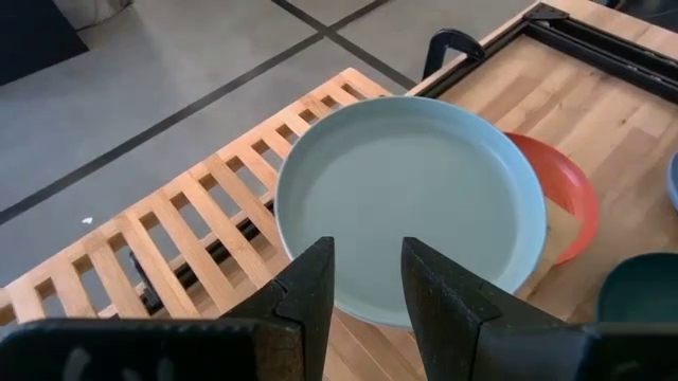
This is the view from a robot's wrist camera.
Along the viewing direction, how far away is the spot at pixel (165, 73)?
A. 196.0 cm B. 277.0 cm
A. 196.0 cm
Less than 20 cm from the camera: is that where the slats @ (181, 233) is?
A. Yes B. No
B. No
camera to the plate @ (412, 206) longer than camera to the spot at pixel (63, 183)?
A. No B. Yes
A. No
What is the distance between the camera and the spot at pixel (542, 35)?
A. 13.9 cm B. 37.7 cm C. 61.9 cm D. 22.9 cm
C. 61.9 cm
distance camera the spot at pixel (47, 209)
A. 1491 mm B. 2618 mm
A. 1491 mm
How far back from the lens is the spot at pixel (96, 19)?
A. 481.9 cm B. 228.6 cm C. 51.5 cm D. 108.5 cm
B. 228.6 cm
